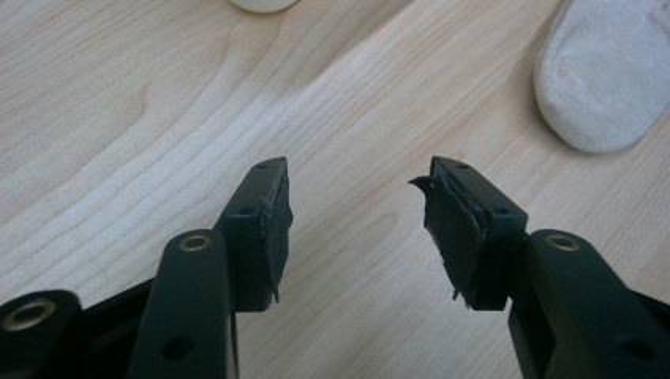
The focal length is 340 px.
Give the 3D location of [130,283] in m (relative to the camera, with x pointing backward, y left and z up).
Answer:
(-0.148, 0.089, -0.041)

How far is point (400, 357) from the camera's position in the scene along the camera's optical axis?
0.490 feet

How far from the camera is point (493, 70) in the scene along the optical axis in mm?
193

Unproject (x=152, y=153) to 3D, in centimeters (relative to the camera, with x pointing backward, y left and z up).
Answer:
(-16.3, 8.7, 1.7)

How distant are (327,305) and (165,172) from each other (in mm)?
98

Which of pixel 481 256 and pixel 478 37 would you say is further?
pixel 478 37

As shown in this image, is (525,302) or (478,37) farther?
(478,37)

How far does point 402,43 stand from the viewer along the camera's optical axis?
0.192 m

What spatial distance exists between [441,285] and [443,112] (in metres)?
0.089

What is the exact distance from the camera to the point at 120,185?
0.158m

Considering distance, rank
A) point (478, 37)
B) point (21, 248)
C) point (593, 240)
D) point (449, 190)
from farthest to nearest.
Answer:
point (478, 37)
point (593, 240)
point (21, 248)
point (449, 190)

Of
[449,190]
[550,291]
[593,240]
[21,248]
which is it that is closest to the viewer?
[550,291]

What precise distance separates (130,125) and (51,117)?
1.46 inches

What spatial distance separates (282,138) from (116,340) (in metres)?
0.121

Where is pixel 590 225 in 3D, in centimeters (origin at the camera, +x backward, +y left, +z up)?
(-17.3, -13.0, -1.8)

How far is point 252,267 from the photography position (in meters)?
0.081

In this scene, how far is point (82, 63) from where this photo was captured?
172mm

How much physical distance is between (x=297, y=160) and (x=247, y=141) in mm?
27

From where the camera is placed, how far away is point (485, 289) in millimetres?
82

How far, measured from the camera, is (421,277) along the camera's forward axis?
0.159 metres

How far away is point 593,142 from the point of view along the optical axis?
0.598 ft

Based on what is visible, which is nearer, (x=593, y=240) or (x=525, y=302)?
(x=525, y=302)

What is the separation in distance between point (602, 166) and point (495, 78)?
0.074m
